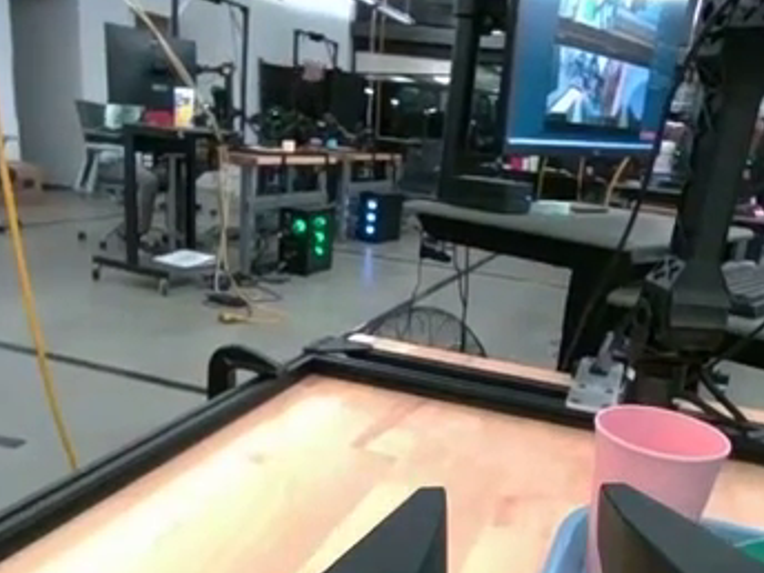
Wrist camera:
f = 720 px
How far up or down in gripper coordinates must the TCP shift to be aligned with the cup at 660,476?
13.9 cm down
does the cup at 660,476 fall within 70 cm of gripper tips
Yes
